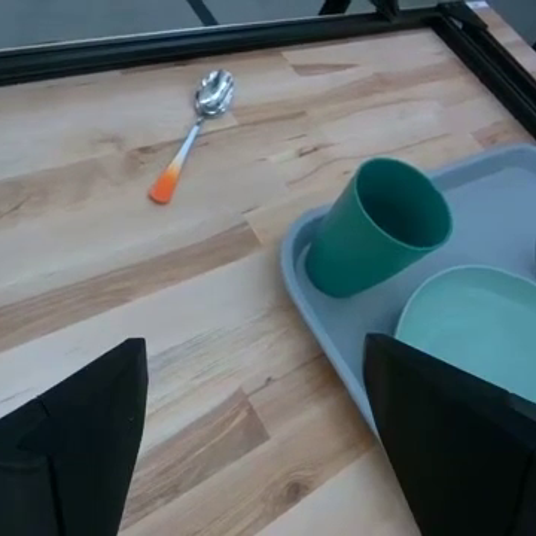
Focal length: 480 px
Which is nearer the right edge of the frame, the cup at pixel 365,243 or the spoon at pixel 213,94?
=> the cup
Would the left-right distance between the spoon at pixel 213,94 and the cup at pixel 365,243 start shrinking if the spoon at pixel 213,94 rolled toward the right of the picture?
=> yes
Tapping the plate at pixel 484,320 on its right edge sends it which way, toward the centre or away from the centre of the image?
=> toward the centre
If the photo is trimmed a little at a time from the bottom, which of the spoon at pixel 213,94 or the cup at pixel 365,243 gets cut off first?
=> the cup
